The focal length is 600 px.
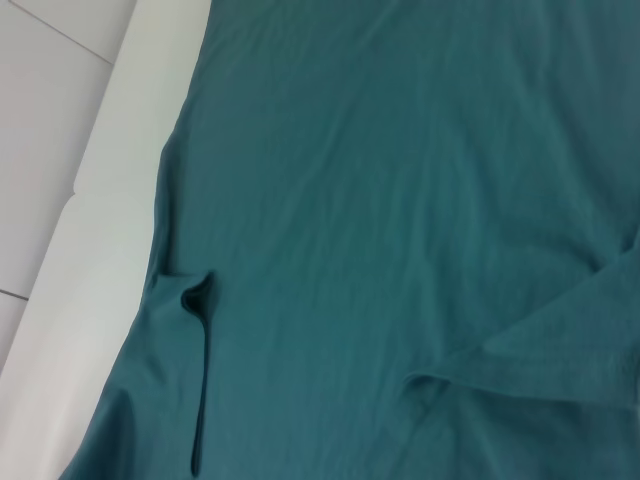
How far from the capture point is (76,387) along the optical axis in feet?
2.06

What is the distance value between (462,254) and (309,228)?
141 mm

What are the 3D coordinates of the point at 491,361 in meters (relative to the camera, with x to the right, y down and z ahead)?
(0.083, 0.059, 0.306)

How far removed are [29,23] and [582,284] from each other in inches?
34.86

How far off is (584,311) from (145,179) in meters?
0.54

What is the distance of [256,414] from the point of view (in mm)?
417

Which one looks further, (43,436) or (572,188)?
(43,436)

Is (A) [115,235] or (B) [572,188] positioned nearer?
(B) [572,188]

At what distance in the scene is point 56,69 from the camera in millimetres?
913

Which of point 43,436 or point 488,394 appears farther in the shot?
point 43,436

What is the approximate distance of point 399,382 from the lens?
344mm

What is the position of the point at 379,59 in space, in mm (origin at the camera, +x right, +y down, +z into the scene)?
(42, -144, 475)

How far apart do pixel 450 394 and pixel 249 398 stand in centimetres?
16.5

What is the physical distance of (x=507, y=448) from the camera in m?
0.28

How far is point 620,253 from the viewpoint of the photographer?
28.4 cm

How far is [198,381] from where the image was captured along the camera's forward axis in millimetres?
474

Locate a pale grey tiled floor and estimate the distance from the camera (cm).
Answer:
(45, 120), 89.6 cm

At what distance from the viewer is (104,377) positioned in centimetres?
59.1
